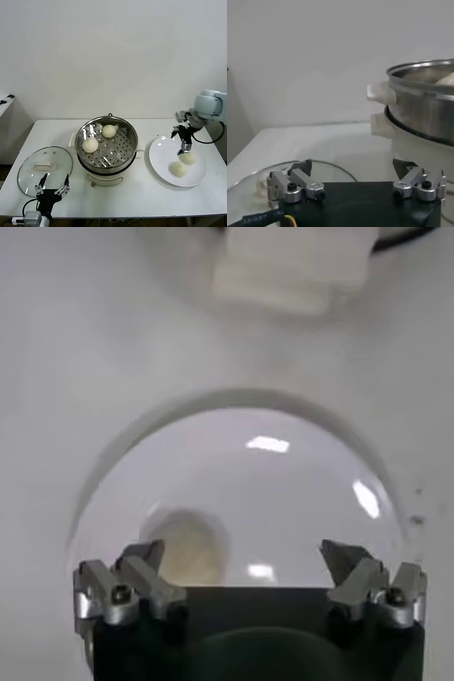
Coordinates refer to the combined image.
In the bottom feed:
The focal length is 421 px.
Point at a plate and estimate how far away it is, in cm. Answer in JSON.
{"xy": [246, 470], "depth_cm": 39.8}
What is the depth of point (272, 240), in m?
0.222
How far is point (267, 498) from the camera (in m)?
0.401
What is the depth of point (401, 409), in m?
0.429
